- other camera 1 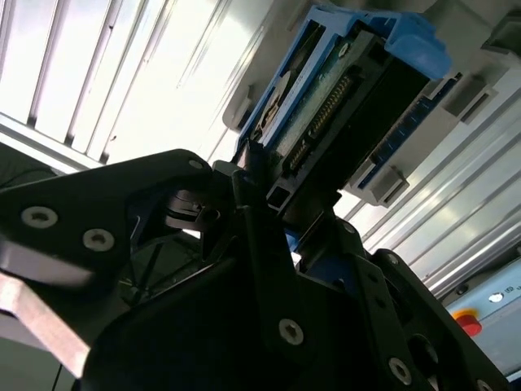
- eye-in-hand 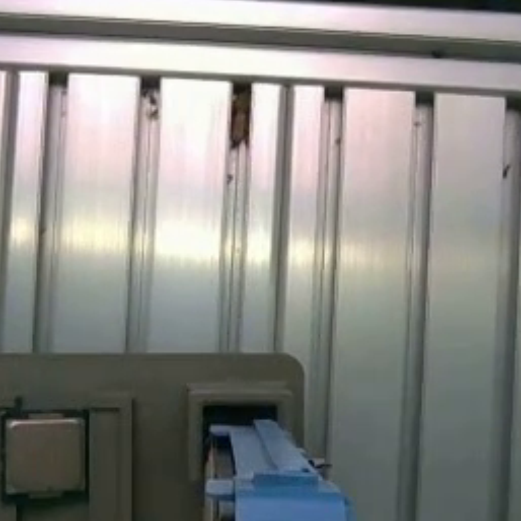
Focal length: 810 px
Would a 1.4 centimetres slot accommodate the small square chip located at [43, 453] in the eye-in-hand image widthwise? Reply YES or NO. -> NO
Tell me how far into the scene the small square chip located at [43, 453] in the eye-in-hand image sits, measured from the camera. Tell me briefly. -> That's 32.7 centimetres.
